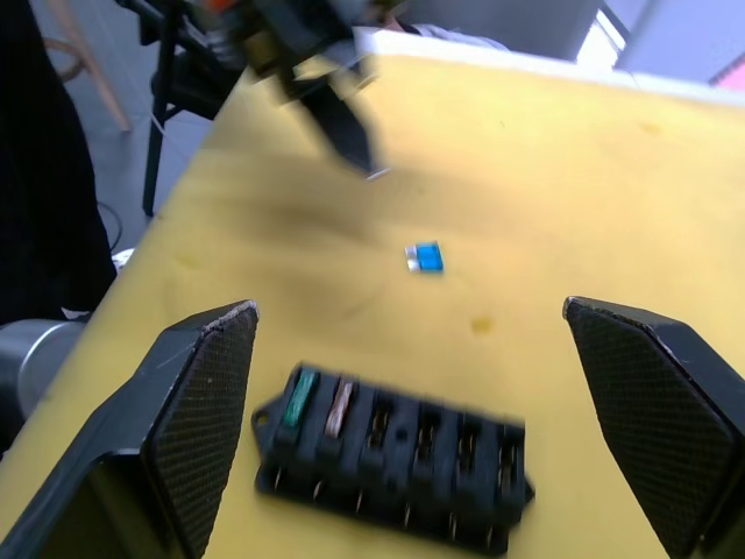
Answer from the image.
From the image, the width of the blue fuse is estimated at 0.019 meters.
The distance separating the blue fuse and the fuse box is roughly 0.123 meters.
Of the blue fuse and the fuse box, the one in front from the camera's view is the fuse box.
